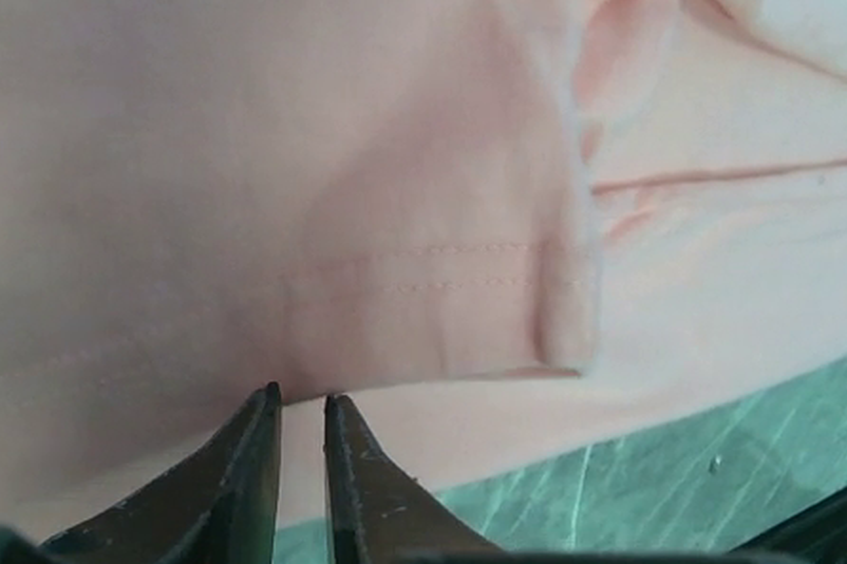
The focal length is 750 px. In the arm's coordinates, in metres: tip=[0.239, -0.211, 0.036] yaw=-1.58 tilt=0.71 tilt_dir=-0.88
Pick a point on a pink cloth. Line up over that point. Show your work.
Pink cloth: at (109, 145)
Where the gripper would land: (255, 365)
Offset right in the image ≈ -0.026 m
Offset up in the image ≈ 0.052 m
Image right, in the arm's axes = (cos(yaw), sin(yaw)) = (cos(-1.58), sin(-1.58)) = (-0.009, -1.000)
Image up, in the arm's axes = (-sin(yaw), cos(yaw)) = (1.000, -0.009)
Move = offset right * image right + offset up * image up = -0.026 * (-0.009, -1.000) + 0.052 * (1.000, -0.009) = (0.052, 0.026) m
New position = tip + move = (0.239, -0.211) + (0.052, 0.026) = (0.291, -0.185) m
Length of the move = sqrt(0.052^2 + 0.026^2) = 0.058 m
Lined up already (within 0.02 m)? 0.058 >= 0.02, so no
